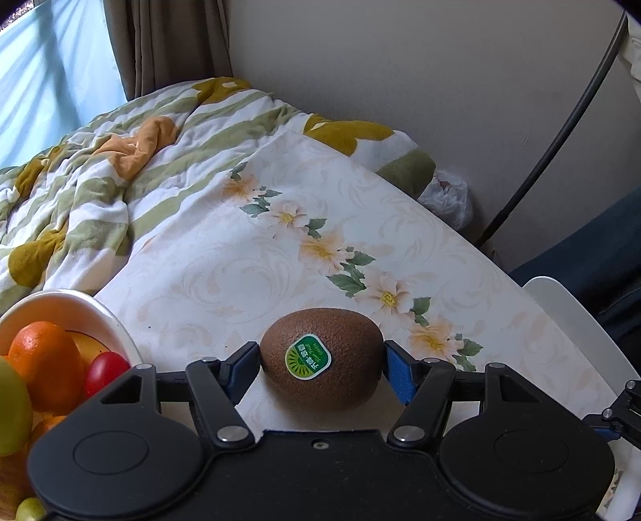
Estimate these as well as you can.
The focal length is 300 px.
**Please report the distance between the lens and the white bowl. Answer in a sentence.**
I'd say 13.0 centimeters.

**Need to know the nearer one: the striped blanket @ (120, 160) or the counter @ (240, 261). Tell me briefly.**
the counter

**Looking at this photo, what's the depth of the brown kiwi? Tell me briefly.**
Approximately 12.4 centimeters.

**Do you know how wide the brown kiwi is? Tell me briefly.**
Best guess: 5.6 centimeters.

